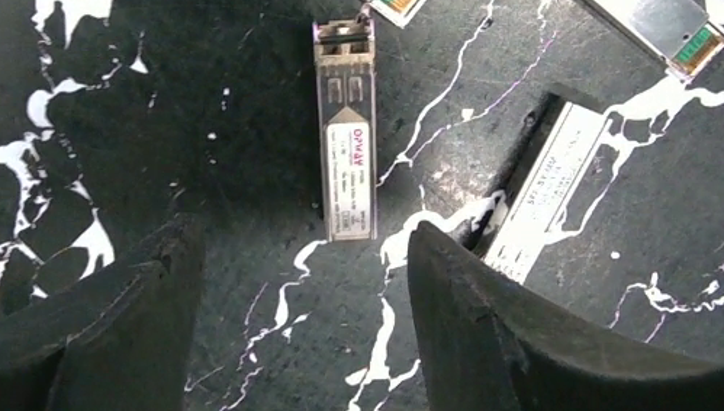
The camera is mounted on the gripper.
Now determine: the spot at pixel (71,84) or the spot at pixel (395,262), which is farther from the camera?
spot at pixel (395,262)
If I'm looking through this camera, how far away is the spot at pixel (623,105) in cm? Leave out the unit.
16.2
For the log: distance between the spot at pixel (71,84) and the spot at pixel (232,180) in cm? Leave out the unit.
4.7
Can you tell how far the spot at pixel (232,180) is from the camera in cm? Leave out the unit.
16.4
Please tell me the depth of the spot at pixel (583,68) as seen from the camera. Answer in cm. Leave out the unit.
15.7
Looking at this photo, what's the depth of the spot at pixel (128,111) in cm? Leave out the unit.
15.3
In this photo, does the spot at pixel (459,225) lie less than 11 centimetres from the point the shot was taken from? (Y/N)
N
